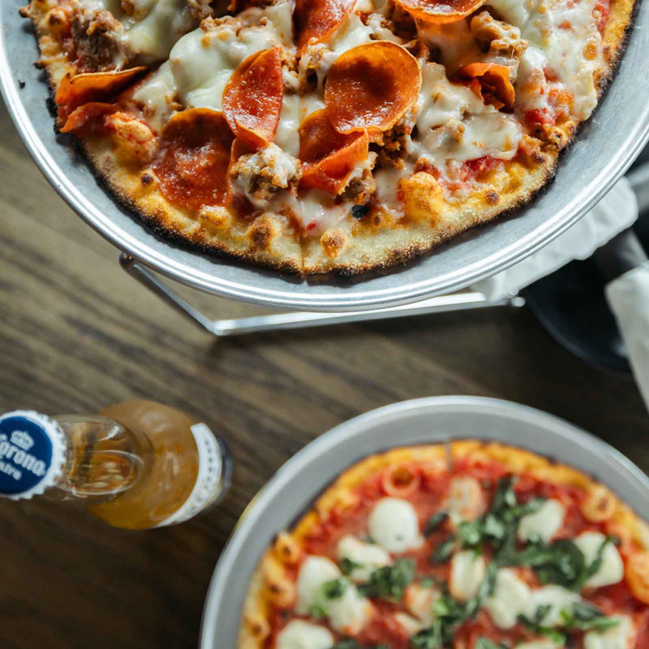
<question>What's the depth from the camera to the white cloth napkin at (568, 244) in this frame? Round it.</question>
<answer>~49 centimeters</answer>
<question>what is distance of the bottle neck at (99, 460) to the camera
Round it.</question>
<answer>~44 centimeters</answer>
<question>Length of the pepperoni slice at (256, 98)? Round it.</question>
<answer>~4 centimeters</answer>
